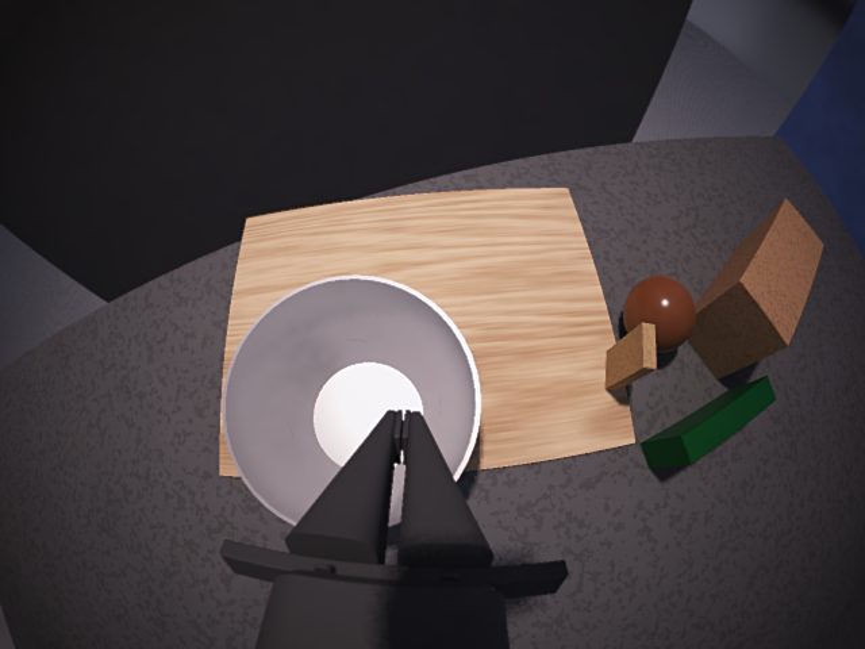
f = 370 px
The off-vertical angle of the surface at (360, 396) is 90°.
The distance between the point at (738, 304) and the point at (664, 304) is 2 in.
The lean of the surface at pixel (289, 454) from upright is 30°.
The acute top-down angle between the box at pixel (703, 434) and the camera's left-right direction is 18°.
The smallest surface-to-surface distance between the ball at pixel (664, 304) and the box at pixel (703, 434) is 2 in.
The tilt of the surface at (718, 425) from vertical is 90°.
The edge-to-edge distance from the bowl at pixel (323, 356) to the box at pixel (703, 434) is 5 in.
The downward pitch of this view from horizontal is 68°.
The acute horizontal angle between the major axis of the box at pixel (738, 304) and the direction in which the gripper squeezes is 38°.
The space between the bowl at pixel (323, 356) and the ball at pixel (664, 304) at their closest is 5 in.
